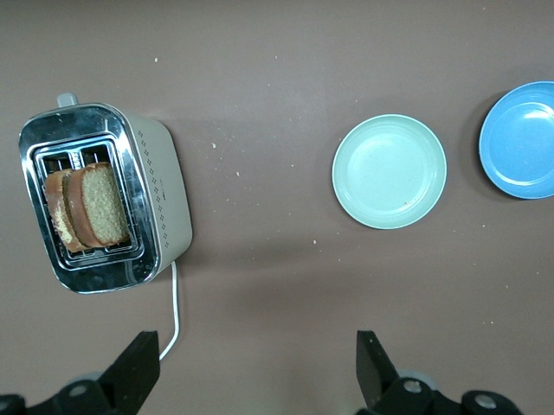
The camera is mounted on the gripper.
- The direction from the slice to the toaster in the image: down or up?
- up
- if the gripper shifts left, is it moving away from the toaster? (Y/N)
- N
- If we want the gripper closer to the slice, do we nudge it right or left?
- left
